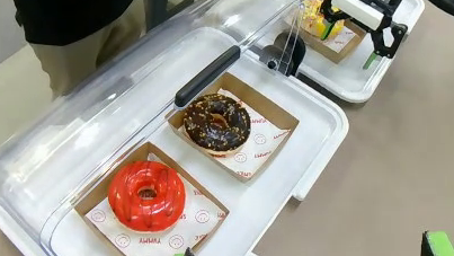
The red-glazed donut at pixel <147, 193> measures 9.5 cm across.
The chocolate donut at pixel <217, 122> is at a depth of 59.1 cm.
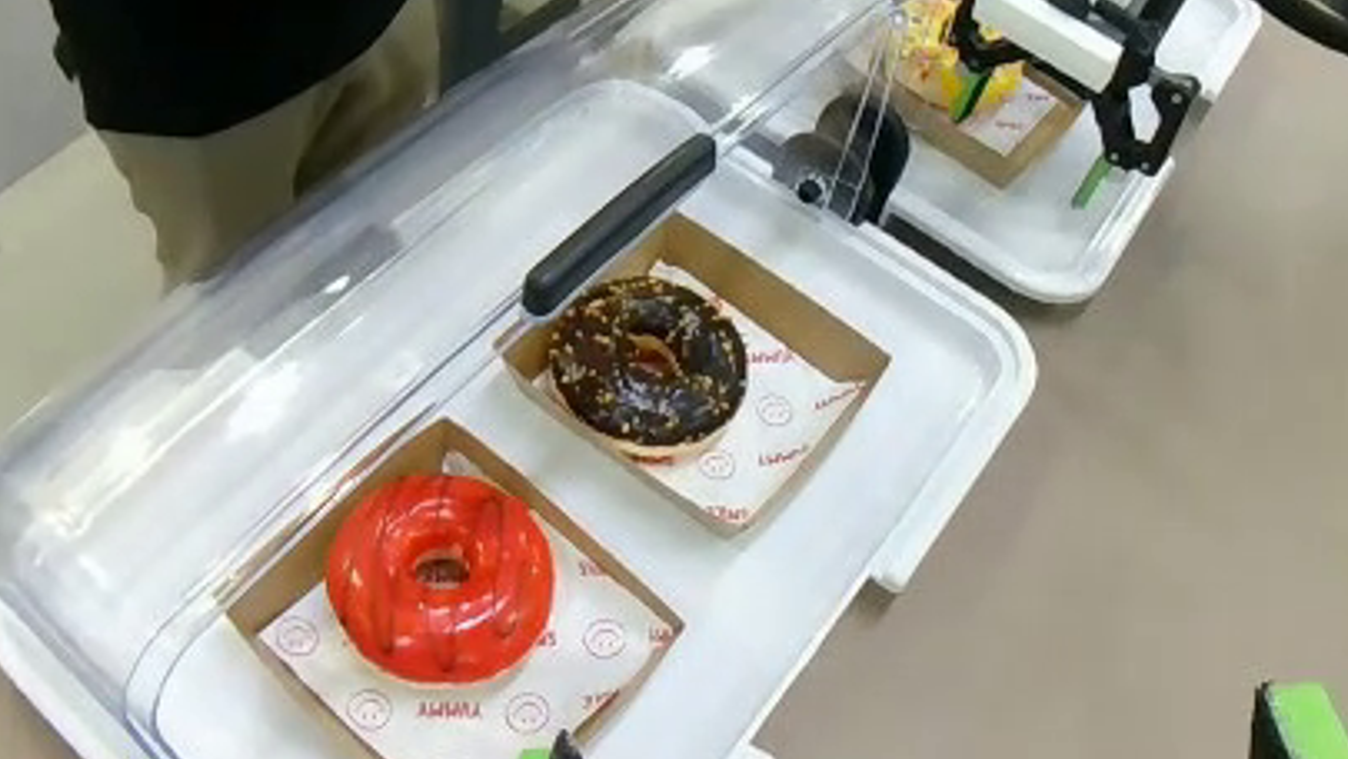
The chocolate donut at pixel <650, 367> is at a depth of 58.9 cm.
